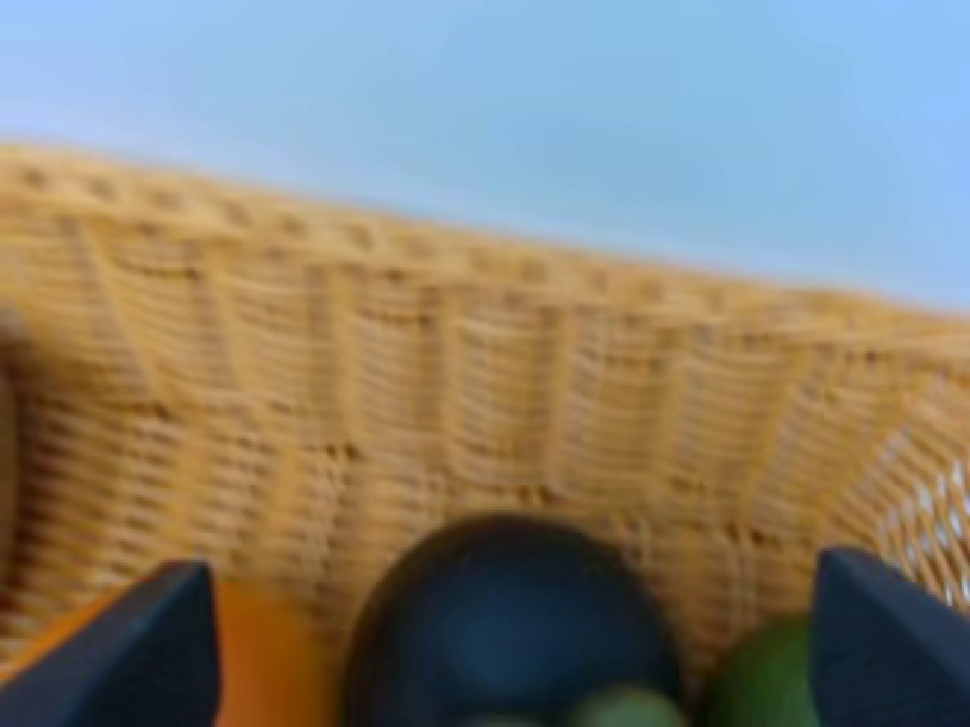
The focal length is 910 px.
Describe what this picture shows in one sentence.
A blurry close-up looks into a woven wicker basket holding a dark round object, with orange and green items partly in view beside it and dark gripper fingers at the lower corners.
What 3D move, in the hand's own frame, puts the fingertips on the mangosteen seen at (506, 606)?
0.0 cm left, 3.0 cm down and 3.9 cm forward
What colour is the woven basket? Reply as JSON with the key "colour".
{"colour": "tan"}
